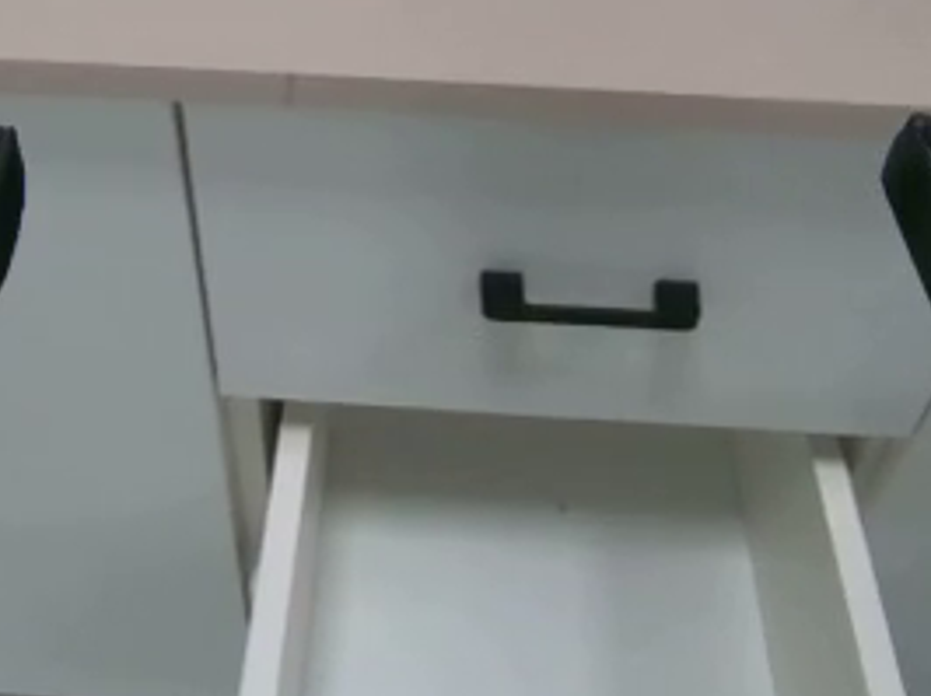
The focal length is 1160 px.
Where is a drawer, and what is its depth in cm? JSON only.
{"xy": [568, 606], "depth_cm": 73.2}
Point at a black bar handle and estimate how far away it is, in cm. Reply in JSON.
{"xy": [677, 299], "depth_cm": 54.1}
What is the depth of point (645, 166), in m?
0.491
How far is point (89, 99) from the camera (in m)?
0.477
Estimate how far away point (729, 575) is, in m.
0.749
